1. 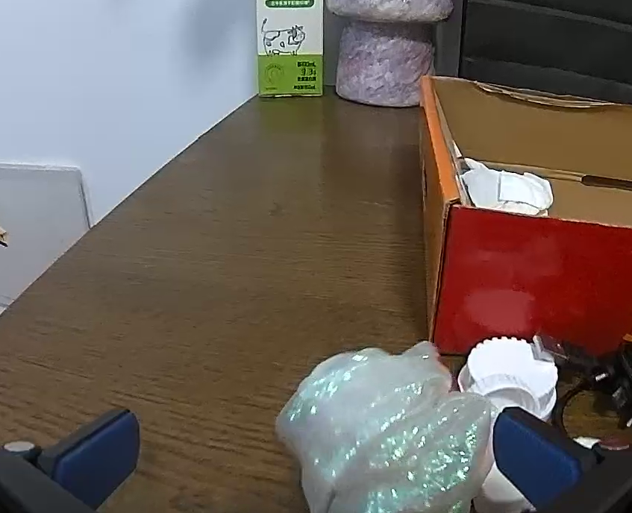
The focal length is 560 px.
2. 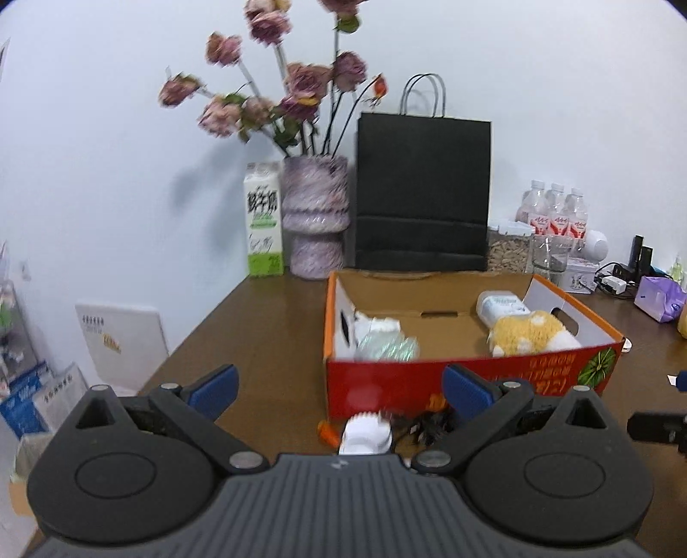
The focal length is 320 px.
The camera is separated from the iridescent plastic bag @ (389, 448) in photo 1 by 13.1 centimeters.
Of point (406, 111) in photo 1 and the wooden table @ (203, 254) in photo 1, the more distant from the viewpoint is point (406, 111) in photo 1.
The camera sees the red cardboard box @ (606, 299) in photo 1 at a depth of 20.4 centimeters.
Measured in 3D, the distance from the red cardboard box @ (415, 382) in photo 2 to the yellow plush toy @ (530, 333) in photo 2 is 17.5 centimeters.
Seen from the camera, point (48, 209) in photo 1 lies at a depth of 90.1 centimeters.
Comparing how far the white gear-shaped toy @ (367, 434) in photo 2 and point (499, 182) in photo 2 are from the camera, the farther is point (499, 182) in photo 2.
